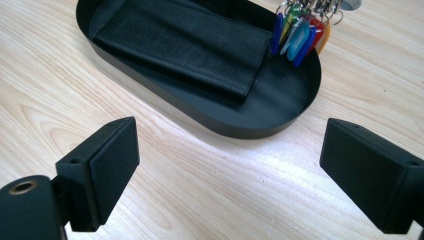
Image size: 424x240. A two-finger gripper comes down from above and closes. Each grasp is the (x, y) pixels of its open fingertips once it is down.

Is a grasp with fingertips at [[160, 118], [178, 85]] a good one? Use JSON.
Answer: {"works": true}

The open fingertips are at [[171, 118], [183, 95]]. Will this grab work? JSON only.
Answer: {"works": true}

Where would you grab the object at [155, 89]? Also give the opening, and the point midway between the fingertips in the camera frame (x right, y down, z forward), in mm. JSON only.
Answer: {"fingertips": [[167, 115], [179, 93]], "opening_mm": 29, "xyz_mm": [-40, -17, 229]}

